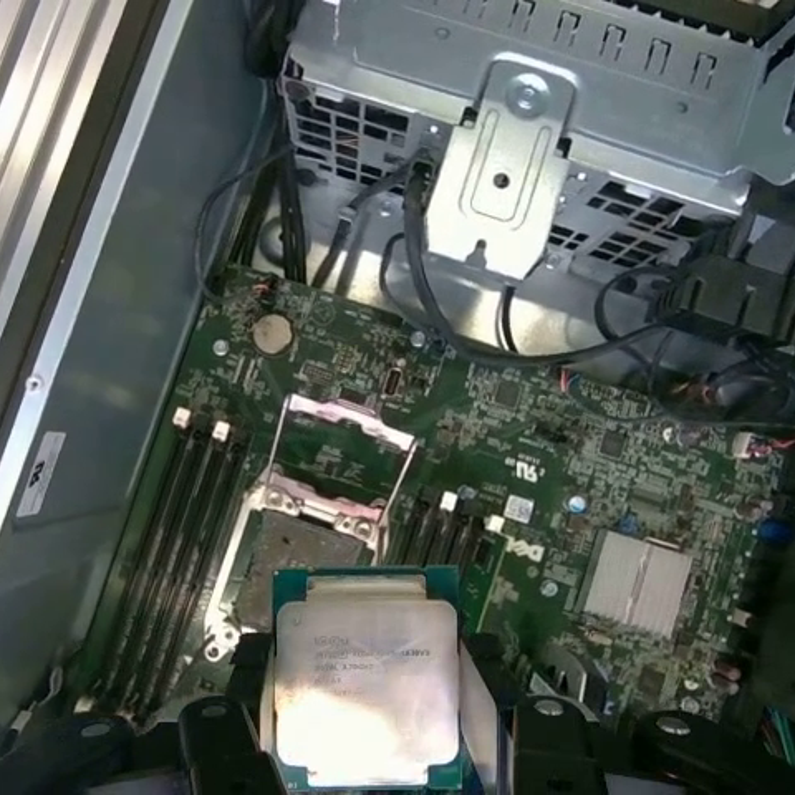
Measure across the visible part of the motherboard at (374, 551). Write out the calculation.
True span ≈ 30.1 cm
Endpoints: (142, 476), (718, 664)
Span in pixels = √((718 - 142)² + (664 - 476)²) = 606 px
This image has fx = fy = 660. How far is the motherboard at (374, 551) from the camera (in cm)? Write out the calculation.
Distance from the camera = focal length × true span / span in pixels = 660 × 30.1 / 606 = 32.8 cm
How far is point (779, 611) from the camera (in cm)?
29.2
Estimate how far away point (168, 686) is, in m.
0.324
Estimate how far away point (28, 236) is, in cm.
36.8
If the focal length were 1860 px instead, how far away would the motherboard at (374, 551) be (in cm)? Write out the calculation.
Distance from the camera = focal length × true span / span in pixels = 1860 × 30.1 / 606 = 92.4 cm
